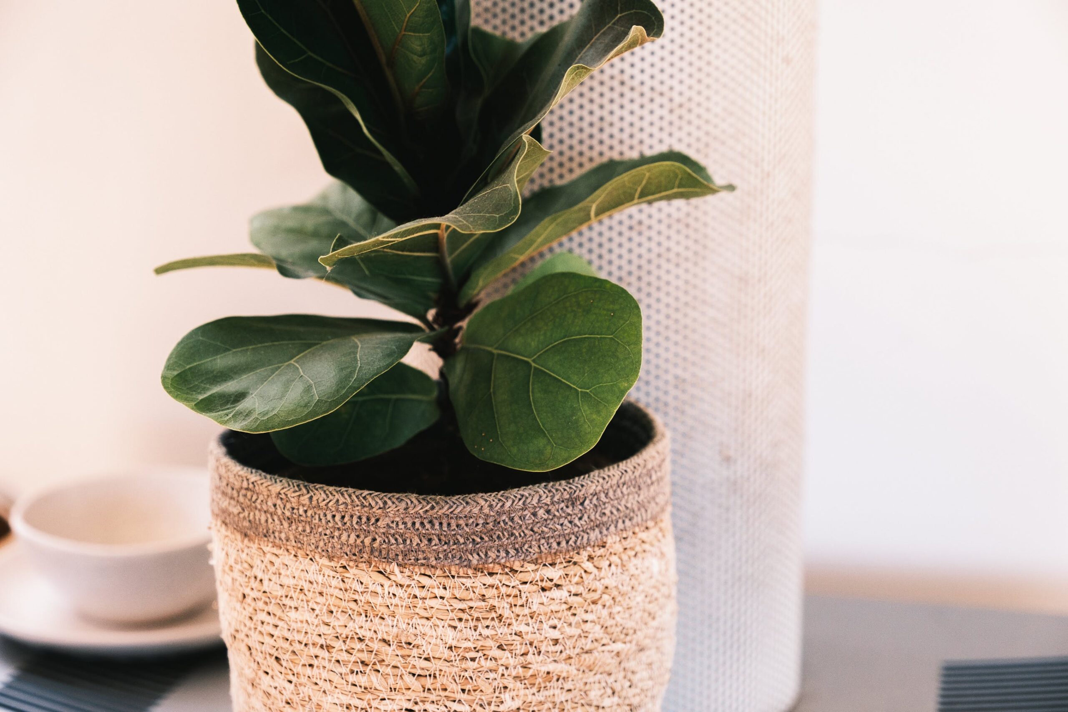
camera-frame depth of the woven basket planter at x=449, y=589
41.1 cm
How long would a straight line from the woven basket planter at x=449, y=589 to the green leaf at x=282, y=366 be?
11.0 cm
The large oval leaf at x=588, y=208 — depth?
46.1 cm
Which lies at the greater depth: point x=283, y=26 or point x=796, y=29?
Point x=796, y=29
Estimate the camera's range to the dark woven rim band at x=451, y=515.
40.6 cm
